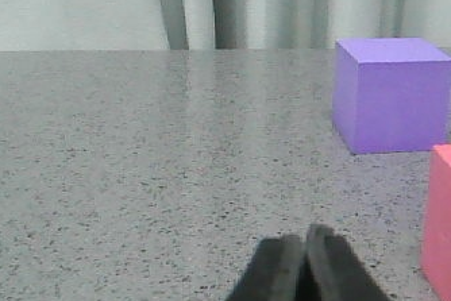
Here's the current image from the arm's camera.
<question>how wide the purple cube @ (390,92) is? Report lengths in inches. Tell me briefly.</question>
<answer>The width across the purple cube @ (390,92) works out to 3.0 inches.</answer>
